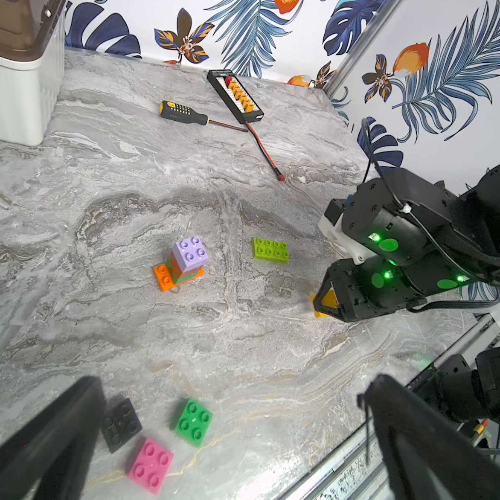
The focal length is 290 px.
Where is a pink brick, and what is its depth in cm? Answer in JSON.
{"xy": [150, 466], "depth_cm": 27.5}
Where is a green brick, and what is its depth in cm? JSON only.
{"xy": [193, 421], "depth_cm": 30.5}
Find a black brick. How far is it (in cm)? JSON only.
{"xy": [121, 424], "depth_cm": 27.7}
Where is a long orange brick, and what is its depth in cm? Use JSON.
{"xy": [163, 277], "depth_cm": 37.8}
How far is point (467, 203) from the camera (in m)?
0.265
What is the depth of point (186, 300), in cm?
38.4
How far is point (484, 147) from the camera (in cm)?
65.8
